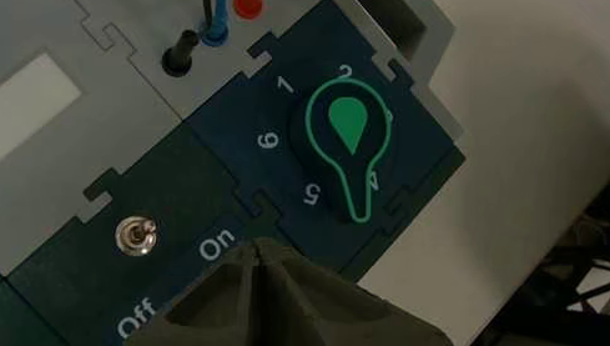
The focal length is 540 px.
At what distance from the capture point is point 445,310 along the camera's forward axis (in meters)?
0.337

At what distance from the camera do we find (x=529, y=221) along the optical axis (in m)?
0.367

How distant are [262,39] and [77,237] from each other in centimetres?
12.7

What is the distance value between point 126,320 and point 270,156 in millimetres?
98

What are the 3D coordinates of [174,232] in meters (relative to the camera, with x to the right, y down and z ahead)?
(-0.058, 0.027, 0.234)

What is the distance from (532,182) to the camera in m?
0.372

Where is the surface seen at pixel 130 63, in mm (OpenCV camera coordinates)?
(-79, -50, 235)

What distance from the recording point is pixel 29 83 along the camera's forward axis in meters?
0.217

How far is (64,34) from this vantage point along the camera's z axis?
225 millimetres

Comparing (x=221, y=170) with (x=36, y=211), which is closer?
(x=36, y=211)

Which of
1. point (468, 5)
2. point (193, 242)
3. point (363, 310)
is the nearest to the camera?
point (363, 310)

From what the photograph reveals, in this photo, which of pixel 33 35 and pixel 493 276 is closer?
pixel 33 35

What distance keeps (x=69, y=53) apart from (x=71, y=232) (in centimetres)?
7.9

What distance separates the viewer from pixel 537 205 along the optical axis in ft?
1.219

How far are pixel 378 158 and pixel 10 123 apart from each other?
0.162 m

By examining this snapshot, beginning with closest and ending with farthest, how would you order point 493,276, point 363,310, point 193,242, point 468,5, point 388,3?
point 363,310 < point 193,242 < point 388,3 < point 493,276 < point 468,5

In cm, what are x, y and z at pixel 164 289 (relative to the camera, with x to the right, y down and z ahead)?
(-6.1, 5.1, 22.9)

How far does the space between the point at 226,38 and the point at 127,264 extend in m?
0.113

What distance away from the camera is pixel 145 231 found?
0.227 m

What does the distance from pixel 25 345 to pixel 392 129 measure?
196 millimetres

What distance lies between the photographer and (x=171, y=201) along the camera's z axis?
235 mm

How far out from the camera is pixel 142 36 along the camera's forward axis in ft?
0.782

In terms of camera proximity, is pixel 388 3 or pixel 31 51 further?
pixel 388 3
